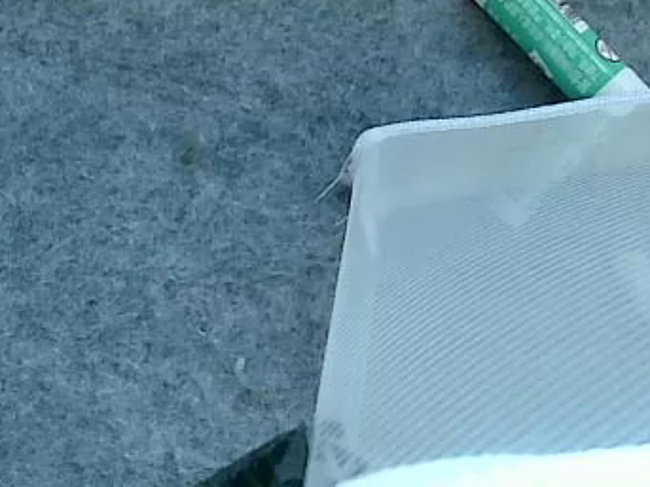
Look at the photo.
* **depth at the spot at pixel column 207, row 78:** 30 cm.
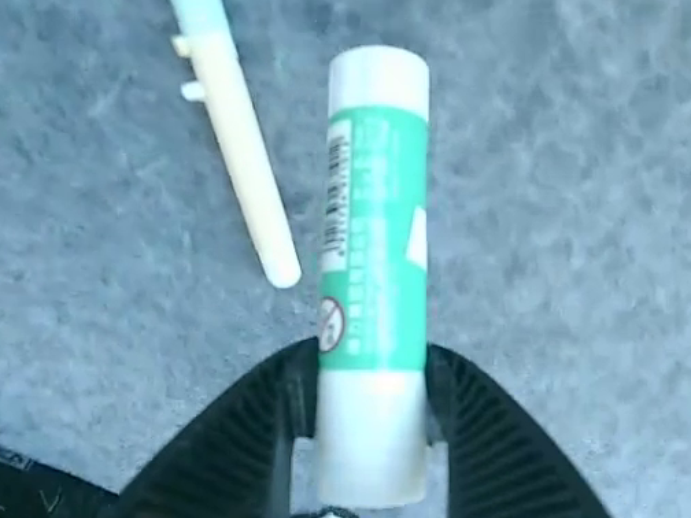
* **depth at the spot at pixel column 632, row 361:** 21 cm.
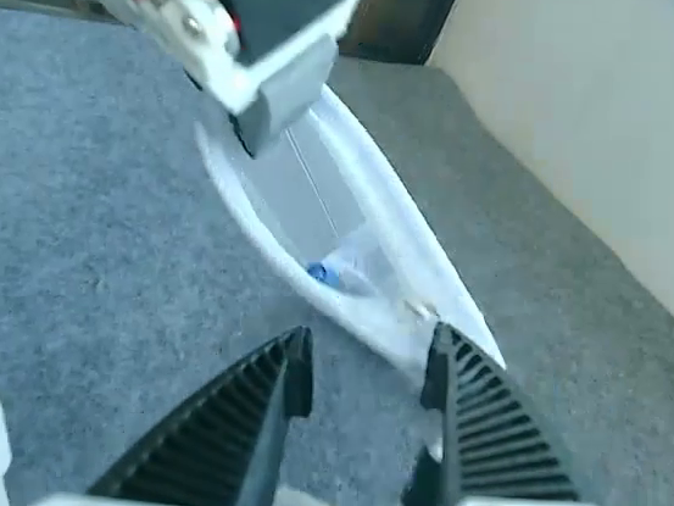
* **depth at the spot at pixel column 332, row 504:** 25 cm.
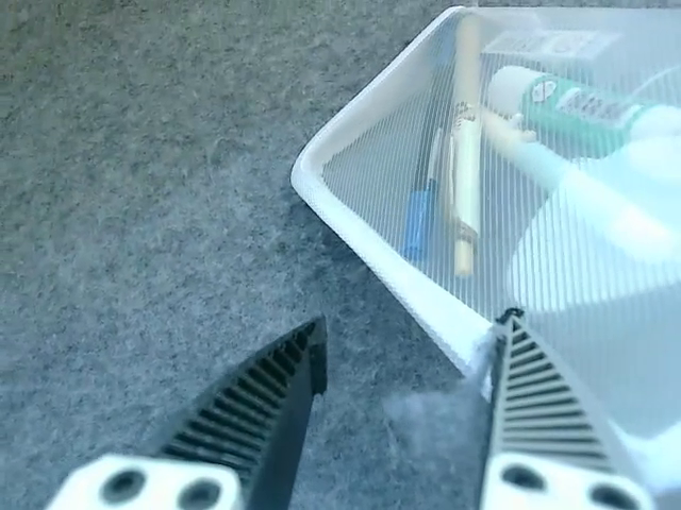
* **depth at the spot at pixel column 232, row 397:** 10 cm.
